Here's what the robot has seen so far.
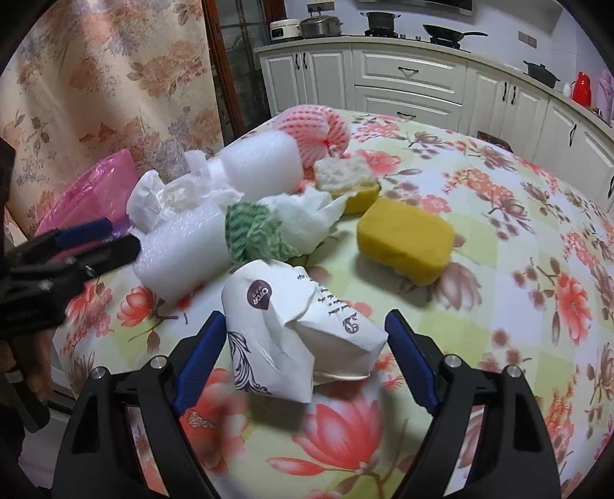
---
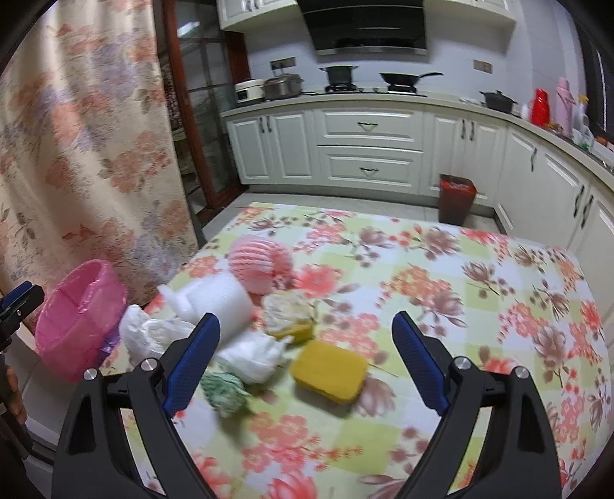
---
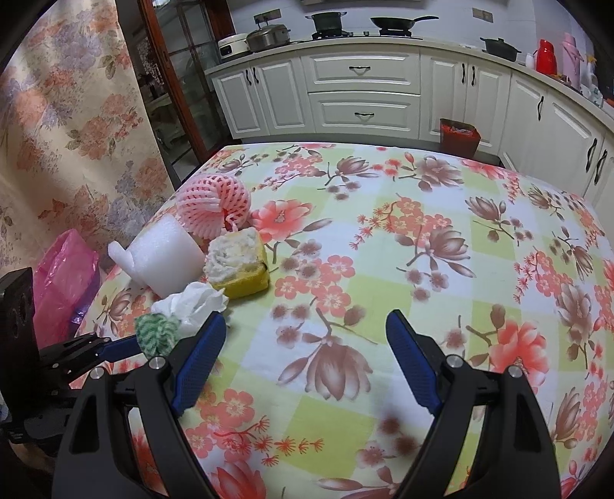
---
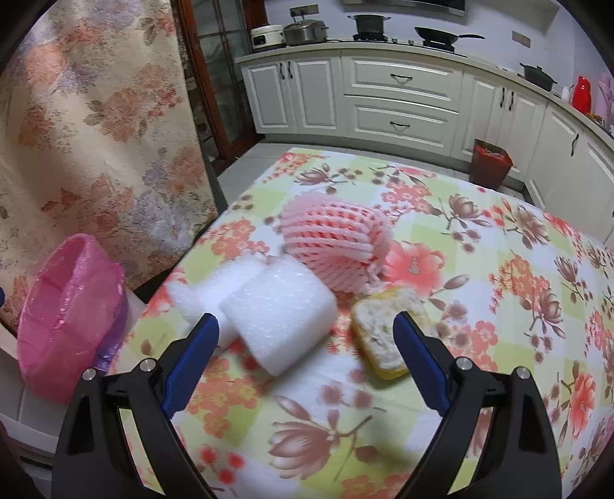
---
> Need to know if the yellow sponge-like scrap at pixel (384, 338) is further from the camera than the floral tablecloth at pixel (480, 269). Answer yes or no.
No
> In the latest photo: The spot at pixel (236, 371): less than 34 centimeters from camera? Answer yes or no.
Yes
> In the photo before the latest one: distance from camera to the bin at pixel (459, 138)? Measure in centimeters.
Roughly 99.5 centimeters
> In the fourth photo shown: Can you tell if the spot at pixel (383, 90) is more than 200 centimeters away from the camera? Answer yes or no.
No
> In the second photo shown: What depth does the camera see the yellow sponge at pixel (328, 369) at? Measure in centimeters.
Roughly 20.0 centimeters
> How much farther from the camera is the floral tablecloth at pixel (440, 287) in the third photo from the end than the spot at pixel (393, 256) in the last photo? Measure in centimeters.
6.1 centimeters
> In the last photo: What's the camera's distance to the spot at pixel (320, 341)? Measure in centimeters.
Roughly 18.5 centimeters
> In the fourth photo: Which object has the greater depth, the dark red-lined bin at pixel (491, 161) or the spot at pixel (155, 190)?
The dark red-lined bin at pixel (491, 161)
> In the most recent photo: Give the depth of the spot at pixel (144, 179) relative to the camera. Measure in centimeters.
Roughly 39.4 centimeters
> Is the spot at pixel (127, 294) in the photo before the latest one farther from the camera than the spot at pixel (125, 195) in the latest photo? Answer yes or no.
No
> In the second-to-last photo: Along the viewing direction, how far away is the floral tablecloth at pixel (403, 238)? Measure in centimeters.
Roughly 22.0 centimeters
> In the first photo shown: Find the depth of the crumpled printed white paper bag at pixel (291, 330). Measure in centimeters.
Roughly 9.4 centimeters
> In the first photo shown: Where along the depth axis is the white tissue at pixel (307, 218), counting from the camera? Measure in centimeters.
Roughly 15.9 centimeters
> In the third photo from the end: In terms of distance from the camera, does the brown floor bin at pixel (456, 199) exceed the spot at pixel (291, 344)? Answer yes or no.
Yes
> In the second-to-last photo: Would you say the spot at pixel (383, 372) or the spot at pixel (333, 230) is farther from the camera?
The spot at pixel (333, 230)
